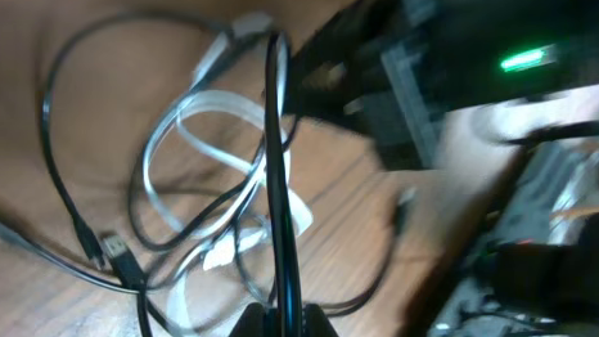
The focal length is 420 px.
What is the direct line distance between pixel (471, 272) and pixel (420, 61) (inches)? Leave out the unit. 10.3
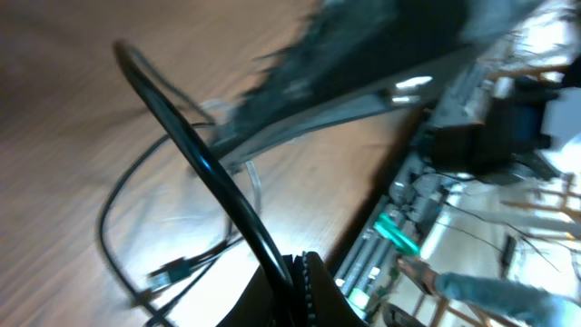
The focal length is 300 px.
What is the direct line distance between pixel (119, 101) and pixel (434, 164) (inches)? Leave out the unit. 14.0
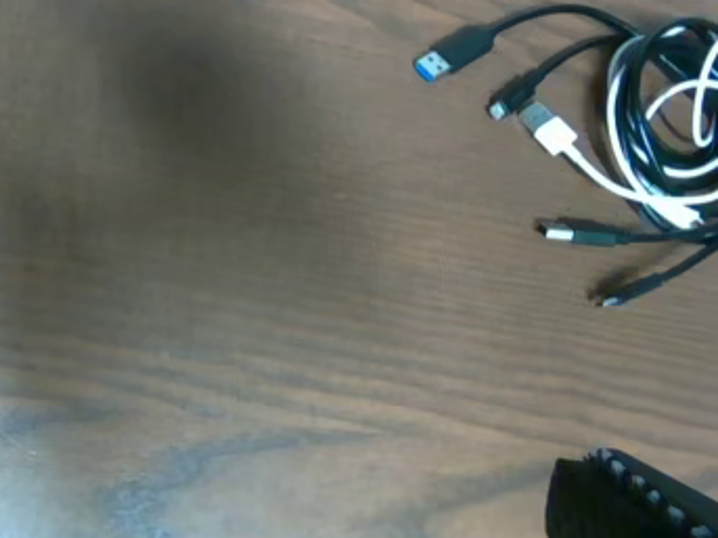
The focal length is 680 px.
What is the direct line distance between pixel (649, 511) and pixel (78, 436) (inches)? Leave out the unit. 8.2
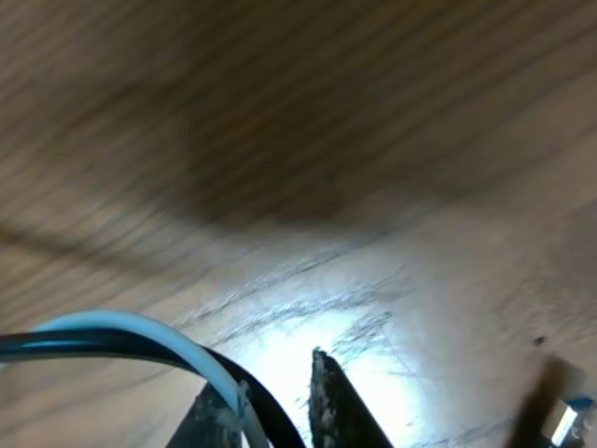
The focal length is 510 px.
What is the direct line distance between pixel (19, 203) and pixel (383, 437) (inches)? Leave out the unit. 4.9
